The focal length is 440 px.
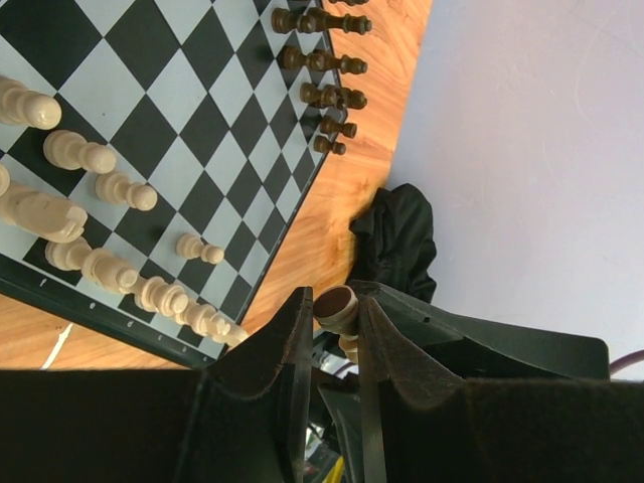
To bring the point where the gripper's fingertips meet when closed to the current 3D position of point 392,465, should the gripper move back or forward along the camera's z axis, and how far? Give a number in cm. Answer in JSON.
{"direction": "back", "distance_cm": 9.2}

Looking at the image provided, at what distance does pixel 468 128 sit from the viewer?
0.694m

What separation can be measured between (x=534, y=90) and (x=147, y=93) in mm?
616

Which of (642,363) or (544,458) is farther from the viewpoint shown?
(642,363)

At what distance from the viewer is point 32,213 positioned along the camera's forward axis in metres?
0.157

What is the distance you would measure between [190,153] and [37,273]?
0.102 meters

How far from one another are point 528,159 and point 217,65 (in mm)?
561

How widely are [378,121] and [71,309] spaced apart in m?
0.463

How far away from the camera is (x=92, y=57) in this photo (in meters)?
0.185

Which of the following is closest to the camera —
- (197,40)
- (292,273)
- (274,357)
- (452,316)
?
(274,357)

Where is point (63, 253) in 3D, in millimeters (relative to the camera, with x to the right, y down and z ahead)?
(-111, 5, 190)

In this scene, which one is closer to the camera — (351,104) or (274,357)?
(274,357)

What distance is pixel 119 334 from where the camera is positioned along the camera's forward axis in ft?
0.809

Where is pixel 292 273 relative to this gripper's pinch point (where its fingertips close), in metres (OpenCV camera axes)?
(-0.036, 0.014, 0.323)

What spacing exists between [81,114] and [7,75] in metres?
0.031

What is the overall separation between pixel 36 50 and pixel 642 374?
79.0 centimetres

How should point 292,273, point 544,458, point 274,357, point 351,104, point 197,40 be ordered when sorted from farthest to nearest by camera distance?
point 292,273, point 351,104, point 197,40, point 274,357, point 544,458

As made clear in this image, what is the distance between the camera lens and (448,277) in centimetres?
73.8

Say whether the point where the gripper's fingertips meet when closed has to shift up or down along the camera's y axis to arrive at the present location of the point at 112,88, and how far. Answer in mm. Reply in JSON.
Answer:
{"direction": "up", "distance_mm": 89}

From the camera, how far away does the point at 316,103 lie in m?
0.368

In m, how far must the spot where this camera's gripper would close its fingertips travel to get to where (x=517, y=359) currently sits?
0.088

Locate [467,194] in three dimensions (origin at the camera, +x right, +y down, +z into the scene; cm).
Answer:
(24.0, -7.7, 70.8)

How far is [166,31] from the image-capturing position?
0.705 ft

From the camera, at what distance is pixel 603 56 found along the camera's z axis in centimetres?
60.7

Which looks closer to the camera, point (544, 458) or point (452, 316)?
point (544, 458)

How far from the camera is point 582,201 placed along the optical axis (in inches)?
25.23

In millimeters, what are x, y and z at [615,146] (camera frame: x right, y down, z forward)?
(428, -139, 614)
